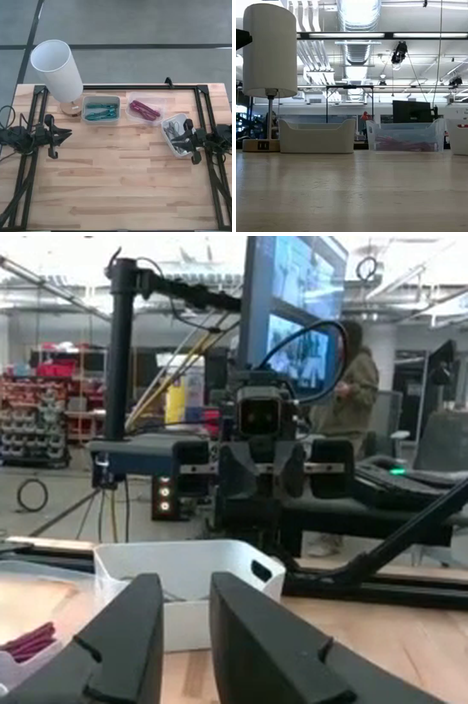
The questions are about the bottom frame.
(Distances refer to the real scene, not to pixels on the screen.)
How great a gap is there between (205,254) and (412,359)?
1.774m

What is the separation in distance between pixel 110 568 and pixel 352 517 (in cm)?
33.5

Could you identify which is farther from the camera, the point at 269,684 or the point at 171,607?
the point at 171,607

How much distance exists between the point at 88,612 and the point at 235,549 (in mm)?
168

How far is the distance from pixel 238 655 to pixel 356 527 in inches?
26.66

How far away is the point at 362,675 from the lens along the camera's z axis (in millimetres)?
67

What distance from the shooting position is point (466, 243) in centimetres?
442.6

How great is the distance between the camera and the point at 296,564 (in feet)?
2.035

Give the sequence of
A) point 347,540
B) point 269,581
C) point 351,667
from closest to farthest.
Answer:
point 351,667 → point 269,581 → point 347,540

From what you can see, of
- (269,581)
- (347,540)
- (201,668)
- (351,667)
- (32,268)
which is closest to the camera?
(351,667)

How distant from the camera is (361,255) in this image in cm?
447.7

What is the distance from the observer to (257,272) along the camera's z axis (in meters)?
0.591

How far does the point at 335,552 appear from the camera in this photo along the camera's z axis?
67.8cm

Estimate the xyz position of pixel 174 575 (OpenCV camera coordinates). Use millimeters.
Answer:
(-62, 109, 567)

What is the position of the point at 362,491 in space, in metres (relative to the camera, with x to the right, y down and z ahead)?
(0.165, 0.029, 0.767)

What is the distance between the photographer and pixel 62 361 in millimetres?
4488

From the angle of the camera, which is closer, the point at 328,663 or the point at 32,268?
the point at 328,663

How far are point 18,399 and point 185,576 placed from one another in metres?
4.128

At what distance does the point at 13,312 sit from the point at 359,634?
189.29 inches

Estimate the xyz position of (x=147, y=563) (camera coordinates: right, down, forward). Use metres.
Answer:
(-0.089, 0.096, 0.559)

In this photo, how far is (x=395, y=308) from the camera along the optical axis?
4570mm

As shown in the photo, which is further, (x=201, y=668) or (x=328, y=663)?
(x=201, y=668)

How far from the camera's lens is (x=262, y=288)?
1.983ft
